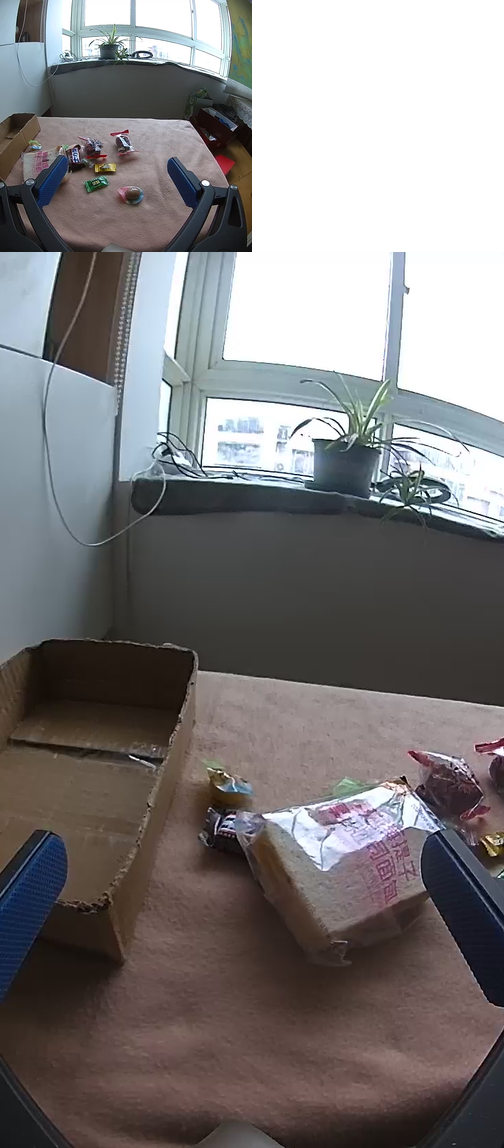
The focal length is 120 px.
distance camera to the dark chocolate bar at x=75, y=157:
25 cm.
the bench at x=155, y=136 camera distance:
37 cm.
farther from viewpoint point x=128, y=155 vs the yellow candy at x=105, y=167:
Point x=128, y=155.
